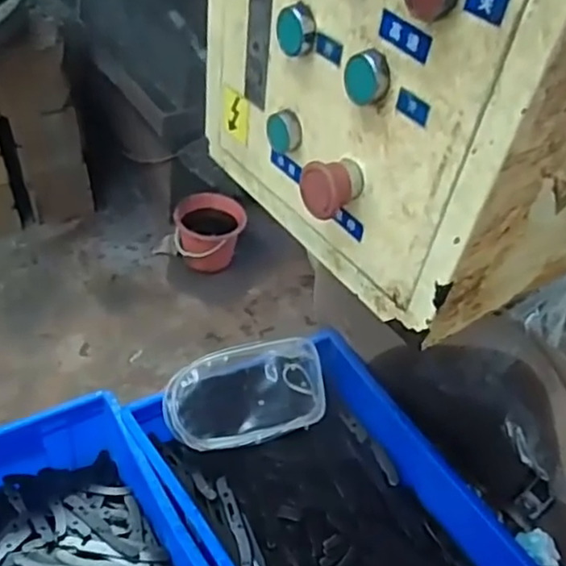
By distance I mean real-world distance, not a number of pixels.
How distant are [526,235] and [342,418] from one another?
436 mm

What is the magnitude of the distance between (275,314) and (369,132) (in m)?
1.338

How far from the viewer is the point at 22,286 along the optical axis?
1.903m

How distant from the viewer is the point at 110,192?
2262 mm

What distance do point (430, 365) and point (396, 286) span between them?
0.289 metres

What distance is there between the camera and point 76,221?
2.124 meters

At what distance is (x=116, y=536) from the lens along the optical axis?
65.6cm

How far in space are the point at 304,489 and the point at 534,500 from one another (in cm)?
25.3

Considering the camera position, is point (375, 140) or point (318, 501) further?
point (318, 501)

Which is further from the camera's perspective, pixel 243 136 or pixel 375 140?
pixel 243 136

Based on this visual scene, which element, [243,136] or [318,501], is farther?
[318,501]

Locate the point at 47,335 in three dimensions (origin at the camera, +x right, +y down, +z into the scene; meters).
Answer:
(-0.687, 0.157, 1.771)

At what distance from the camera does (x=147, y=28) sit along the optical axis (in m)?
1.953

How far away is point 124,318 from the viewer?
1849 millimetres

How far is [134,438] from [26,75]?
1484mm

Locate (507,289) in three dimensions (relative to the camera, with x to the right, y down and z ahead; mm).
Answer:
(164, 10, 493)

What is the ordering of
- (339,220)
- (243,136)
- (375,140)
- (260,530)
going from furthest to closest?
(260,530), (243,136), (339,220), (375,140)

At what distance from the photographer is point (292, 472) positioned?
74.9 cm

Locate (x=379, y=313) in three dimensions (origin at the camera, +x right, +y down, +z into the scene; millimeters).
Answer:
(71, 27, 490)

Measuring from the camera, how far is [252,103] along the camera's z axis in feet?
1.754

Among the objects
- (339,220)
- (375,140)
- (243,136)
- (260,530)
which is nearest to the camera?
(375,140)

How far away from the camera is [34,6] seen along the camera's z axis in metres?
1.952

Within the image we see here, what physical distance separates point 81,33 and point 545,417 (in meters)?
1.915
